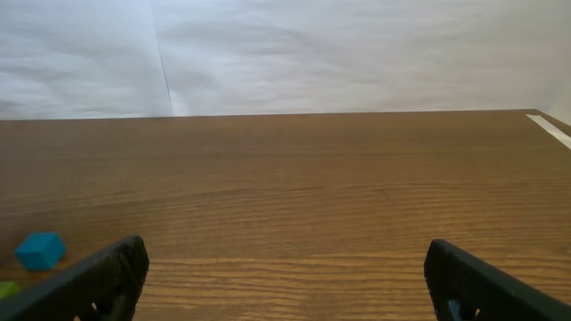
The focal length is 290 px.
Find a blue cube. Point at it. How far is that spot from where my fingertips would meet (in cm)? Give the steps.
Where the fingertips would meet: at (285, 253), depth ~ 9.9 cm
Blue cube: at (40, 250), depth ~ 29.2 cm
Forward = object depth - fingertip depth = 29.2 - 9.9 = 19.3 cm
Right of the fingertips ~ -24.6 cm
Down from the fingertips ~ 5.7 cm
Straight-line distance = sqrt(forward**2 + right**2 + down**2) = sqrt(19.3**2 + (-24.6)**2 + 5.7**2) = 31.8 cm
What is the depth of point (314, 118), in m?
0.622
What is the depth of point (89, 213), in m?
0.376
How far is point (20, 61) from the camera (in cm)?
57.0
